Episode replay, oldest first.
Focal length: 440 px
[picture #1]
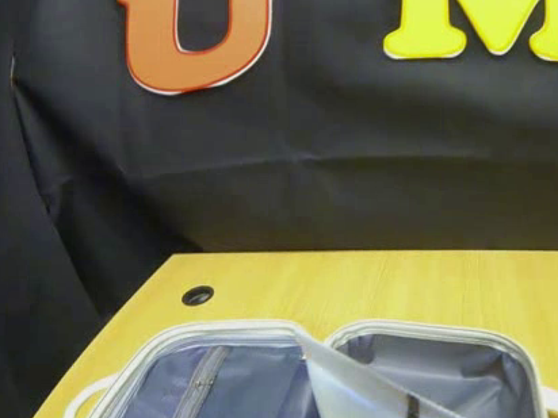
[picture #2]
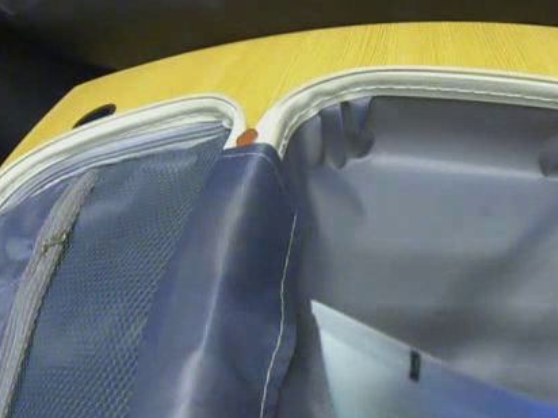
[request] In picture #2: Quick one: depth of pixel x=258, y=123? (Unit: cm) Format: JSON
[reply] {"value_cm": 19.2}
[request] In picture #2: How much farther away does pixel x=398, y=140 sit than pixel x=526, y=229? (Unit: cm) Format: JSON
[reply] {"value_cm": 4.4}
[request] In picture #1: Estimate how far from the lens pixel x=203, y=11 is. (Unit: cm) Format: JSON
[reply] {"value_cm": 59.9}
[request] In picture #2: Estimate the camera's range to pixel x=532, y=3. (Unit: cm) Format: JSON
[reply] {"value_cm": 35.4}
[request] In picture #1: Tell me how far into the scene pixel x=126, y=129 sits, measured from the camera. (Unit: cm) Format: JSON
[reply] {"value_cm": 71.1}
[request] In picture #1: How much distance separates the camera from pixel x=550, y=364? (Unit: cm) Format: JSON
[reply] {"value_cm": 35.2}
